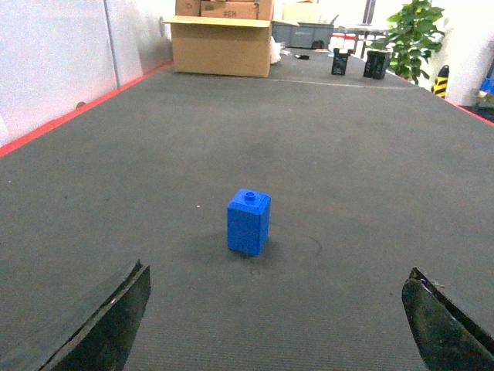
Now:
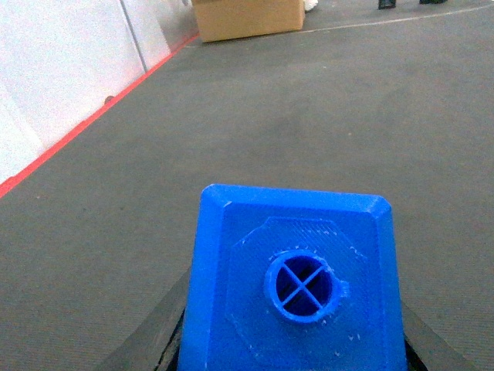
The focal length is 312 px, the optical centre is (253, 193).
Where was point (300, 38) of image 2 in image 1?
[267, 84]
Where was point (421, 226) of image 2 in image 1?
[374, 233]
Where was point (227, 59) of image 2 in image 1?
[200, 89]
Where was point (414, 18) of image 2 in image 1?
[359, 86]
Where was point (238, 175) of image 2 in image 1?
[220, 183]
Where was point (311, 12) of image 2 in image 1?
[275, 65]
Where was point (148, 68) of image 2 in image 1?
[121, 84]
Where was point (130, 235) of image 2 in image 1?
[119, 222]
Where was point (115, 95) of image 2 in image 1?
[87, 102]
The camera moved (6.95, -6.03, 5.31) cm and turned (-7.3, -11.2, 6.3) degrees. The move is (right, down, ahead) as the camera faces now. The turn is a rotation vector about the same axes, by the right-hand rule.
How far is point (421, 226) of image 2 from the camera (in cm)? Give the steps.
Match in image 1: (374, 233)
Lens distortion: small
Without the rotation = (374, 233) rotated by (7.3, 11.2, -6.3) degrees = (452, 177)
Disparity in y = 177 - 226 = -49 px
Pixels from centre = 177 - 193 = -16 px
Depth = (focal length * move down - pixels from centre * move ahead) / disparity = (312 * (-6.03) - (-16) * 5.31) / (-49) = (-1881.36 - (-84.96)) / (-49) = -1796.4 / (-49) = 36.7 cm
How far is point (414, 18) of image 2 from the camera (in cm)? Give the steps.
Match in image 1: (359, 86)
Lens distortion: small
Without the rotation = (359, 86) rotated by (7.3, 11.2, -6.3) degrees = (425, 10)
Disparity in x = 425 - 414 = 11 px
Pixels from centre = 425 - 253 = 172 px
Depth = (focal length * move right - pixels from centre * move ahead) / disparity = (312 * 6.95 - 172 * 5.31) / 11 = (2168.4 - 913.32) / 11 = 1255.08 / 11 = 114.1 cm
